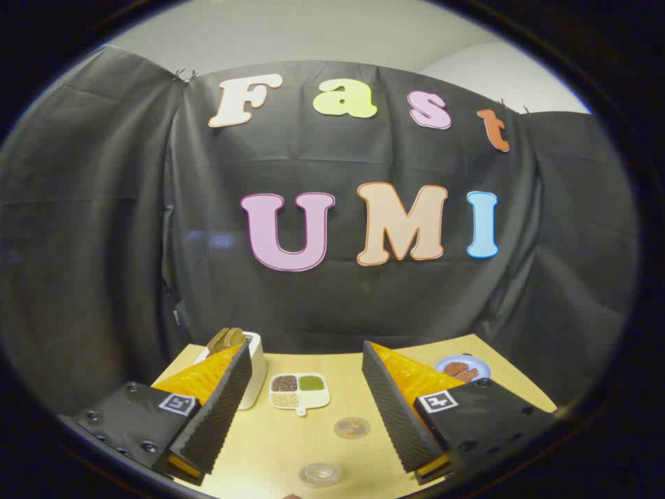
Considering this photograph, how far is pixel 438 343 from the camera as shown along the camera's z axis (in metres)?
0.72

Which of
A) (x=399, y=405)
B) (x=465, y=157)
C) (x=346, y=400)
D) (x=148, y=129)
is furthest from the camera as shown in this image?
(x=465, y=157)

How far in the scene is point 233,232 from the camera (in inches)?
28.74

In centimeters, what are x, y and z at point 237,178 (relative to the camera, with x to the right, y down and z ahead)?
(-32.4, -28.9, 71.0)

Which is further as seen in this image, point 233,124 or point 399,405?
point 233,124

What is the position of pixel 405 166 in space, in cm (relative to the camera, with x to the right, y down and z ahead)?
(26.9, -34.3, 74.4)

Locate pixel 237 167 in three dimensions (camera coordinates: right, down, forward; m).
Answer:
(-0.329, -0.338, 0.705)

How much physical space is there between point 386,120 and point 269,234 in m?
0.66

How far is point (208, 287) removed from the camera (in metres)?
0.74

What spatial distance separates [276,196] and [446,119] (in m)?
0.82

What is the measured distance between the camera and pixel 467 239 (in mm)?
794

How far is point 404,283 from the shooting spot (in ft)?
2.60

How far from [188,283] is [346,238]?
0.61 metres

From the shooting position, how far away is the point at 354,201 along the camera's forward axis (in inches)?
29.35

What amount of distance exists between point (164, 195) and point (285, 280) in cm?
60.9

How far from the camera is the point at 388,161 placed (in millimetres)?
736

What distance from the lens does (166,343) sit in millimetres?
651

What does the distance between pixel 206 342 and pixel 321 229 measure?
2.301ft

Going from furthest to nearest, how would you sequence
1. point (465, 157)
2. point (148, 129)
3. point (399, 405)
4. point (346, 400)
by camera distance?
point (465, 157), point (148, 129), point (346, 400), point (399, 405)

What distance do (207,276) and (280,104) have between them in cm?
80.4

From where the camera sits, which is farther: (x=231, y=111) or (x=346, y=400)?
(x=231, y=111)

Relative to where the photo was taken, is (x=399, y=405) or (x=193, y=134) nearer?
(x=399, y=405)

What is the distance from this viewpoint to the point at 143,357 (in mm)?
529
